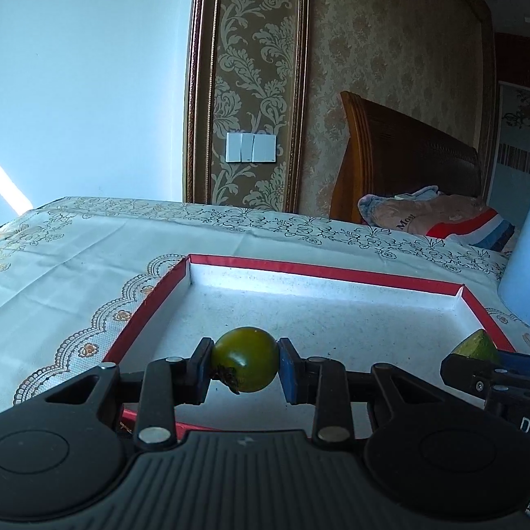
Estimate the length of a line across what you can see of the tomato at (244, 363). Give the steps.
True size ≈ 3.0 cm
Endpoints: (241, 327), (248, 392)
Apparent size = √((248 − 241)² + (392 − 327)²) = 65 px
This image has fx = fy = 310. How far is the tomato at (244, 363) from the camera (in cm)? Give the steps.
Depth = focal length × true size ÷ apparent size = 310 × 3.0 ÷ 65 = 14.3 cm
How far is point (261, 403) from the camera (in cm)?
19.1
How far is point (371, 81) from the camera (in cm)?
105.6
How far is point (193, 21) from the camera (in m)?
0.600
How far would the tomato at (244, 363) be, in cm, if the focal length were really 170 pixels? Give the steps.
Depth = focal length × true size ÷ apparent size = 170 × 3.0 ÷ 65 = 7.8 cm
